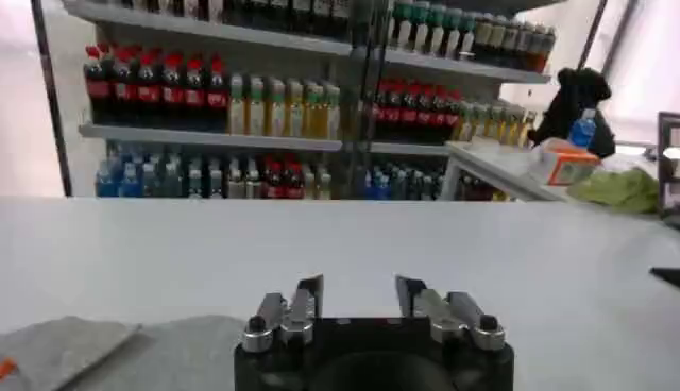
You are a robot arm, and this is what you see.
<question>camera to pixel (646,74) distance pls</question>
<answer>Close to 2.411 m.</answer>
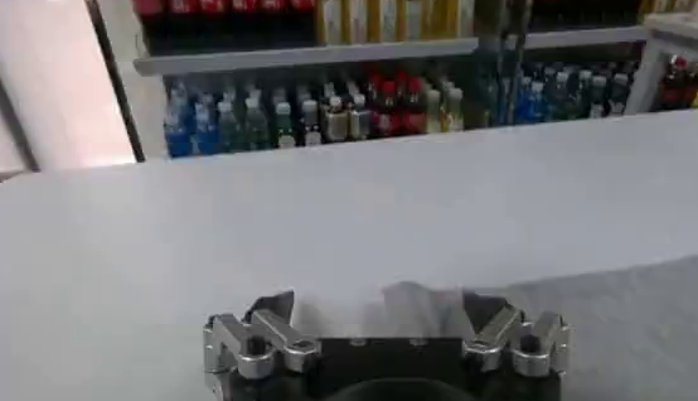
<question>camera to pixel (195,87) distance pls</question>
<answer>Close to 1.221 m.</answer>
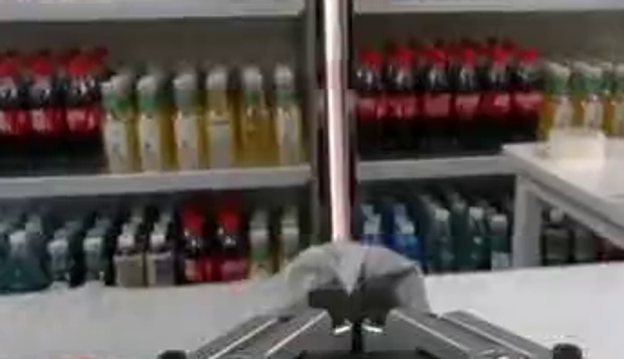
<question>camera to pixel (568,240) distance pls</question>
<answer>Close to 1.384 m.</answer>
